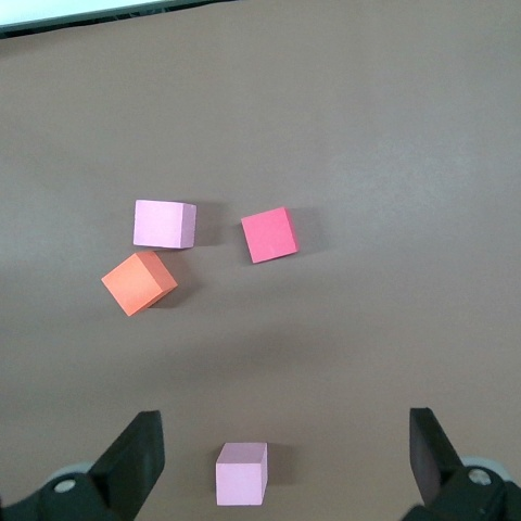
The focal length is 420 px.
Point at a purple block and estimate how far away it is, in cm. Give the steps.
Pixel: (241, 464)
Endpoints: (216, 474), (267, 474)
Size in the image = 267 - 216 = 51 px
Physical size: about 6.9 cm
Depth = focal length * physical size / size in the image = 420 * 6.9 / 51 = 56.8 cm
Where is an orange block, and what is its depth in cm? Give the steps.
Pixel: (140, 281)
Endpoints: (116, 298), (163, 264)
Size in the image = sqrt((163 - 116)^2 + (298 - 264)^2) = 58 px
Physical size: about 7.6 cm
Depth = focal length * physical size / size in the image = 420 * 7.6 / 58 = 55.0 cm
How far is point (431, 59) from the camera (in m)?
0.571
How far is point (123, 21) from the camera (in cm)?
58.3
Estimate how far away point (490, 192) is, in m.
0.582
